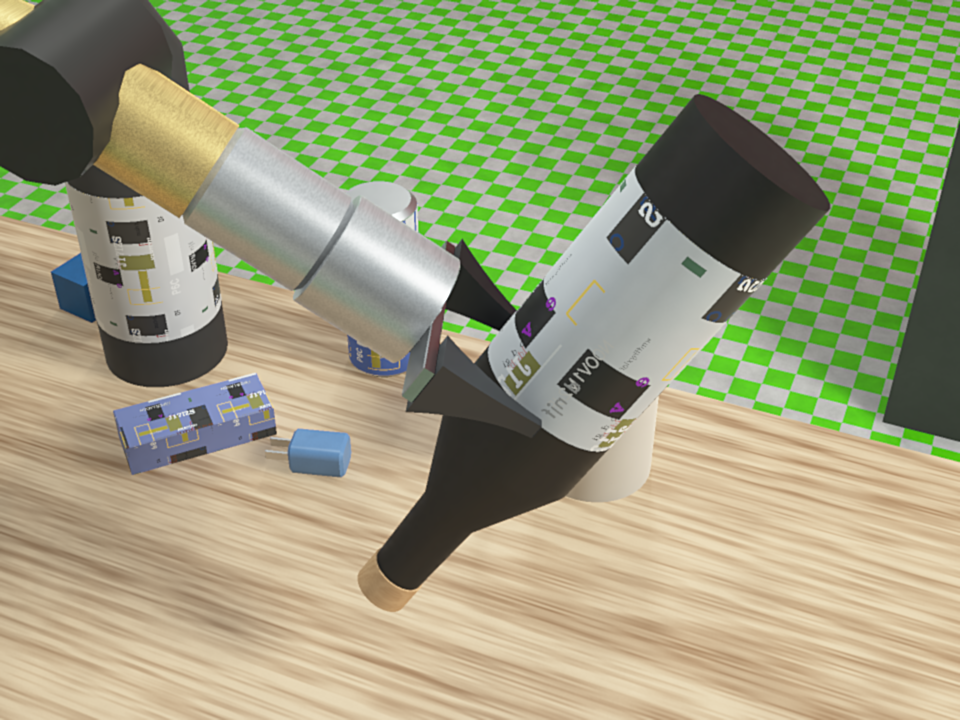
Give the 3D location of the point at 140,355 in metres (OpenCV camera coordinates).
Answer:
(-0.235, -0.003, 0.900)

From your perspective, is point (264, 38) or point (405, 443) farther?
point (264, 38)

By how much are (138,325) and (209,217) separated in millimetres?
345

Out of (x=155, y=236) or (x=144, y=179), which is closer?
(x=144, y=179)

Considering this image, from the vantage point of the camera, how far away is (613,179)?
274.5 cm

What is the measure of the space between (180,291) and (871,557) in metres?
0.48

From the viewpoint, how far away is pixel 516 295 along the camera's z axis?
2418 mm

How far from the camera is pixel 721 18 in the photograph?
133.08 inches

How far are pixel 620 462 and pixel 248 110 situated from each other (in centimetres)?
234.9

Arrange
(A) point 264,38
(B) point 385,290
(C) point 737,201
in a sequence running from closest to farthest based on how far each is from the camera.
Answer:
(C) point 737,201 < (B) point 385,290 < (A) point 264,38

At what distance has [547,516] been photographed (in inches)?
32.23

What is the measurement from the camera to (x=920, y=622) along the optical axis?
2.467ft

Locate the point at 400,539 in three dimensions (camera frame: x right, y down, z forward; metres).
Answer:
(-0.040, 0.091, 0.660)

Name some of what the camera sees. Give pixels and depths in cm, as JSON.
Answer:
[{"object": "plug", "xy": [314, 452], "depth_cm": 83.3}]

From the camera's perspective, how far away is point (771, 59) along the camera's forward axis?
3.19 metres

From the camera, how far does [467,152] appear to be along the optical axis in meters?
2.83

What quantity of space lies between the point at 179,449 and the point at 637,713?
34.4 centimetres

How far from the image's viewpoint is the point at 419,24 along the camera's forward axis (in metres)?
3.35
